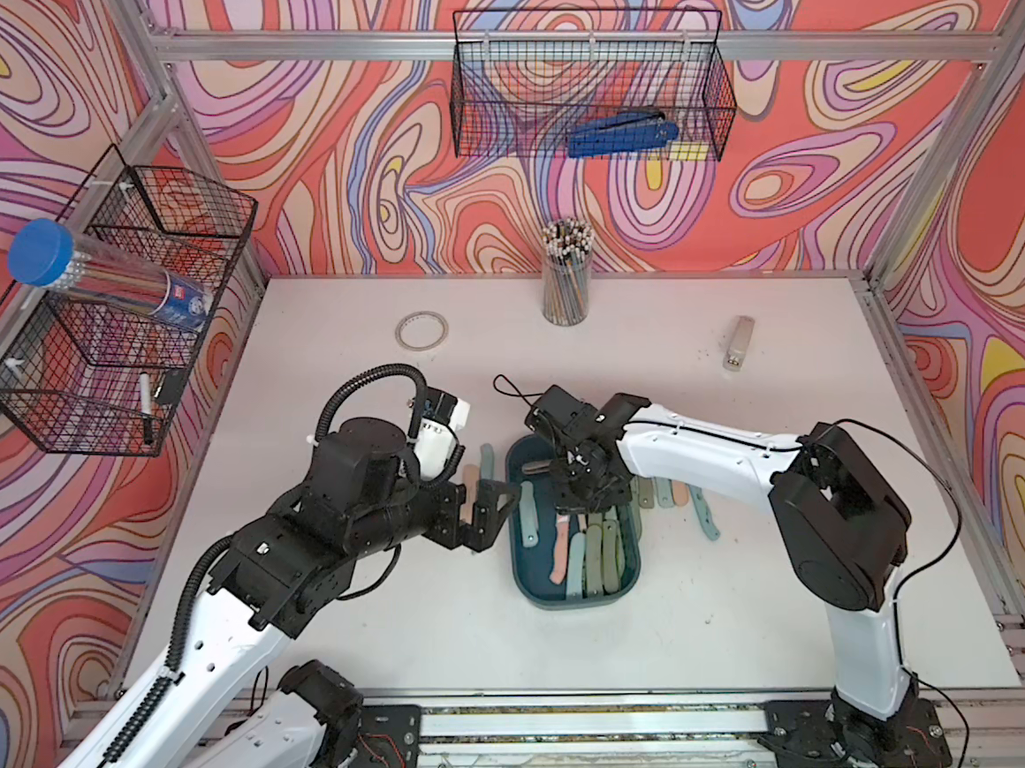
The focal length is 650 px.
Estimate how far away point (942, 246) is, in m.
1.08
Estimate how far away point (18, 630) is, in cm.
69.4
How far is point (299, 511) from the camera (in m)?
0.54
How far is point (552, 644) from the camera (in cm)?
82.2
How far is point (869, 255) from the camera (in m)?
1.25
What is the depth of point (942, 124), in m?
1.03
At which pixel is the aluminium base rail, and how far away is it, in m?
(489, 740), 0.760 m
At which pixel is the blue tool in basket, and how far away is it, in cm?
(652, 129), 87.9 cm
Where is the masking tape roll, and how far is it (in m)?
(421, 331), 1.151 m
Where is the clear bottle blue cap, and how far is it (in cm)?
(44, 252), 63.3 cm
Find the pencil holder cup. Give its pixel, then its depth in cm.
(566, 244), 101.8 cm
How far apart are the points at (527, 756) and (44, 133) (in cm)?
89.6
